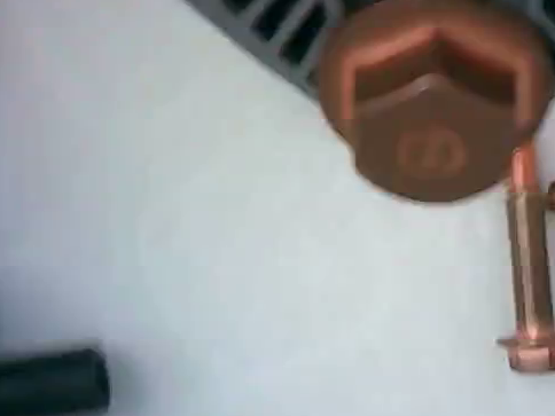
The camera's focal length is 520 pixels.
**Please verify whether the lens is less than 40 cm from the spot at pixel (155, 378). (Y/N)**
Y

**Need depth of the spot at pixel (235, 163) from the camera. Tell me briefly.**
The spot at pixel (235, 163) sits about 28.9 cm away.

**The spot at pixel (141, 392) is less than 60 cm from camera, true? (Y/N)**
Y

**Camera distance of the spot at pixel (170, 175)? Tell me briefly.**
That's 29.2 cm.

**I want to know how far the spot at pixel (245, 373) is from the camera. Tell me briefly.**
28.6 cm, roughly.

**At what distance from the camera does the spot at pixel (9, 135) appear? Tell me briefly.**
Maybe 30.0 cm.

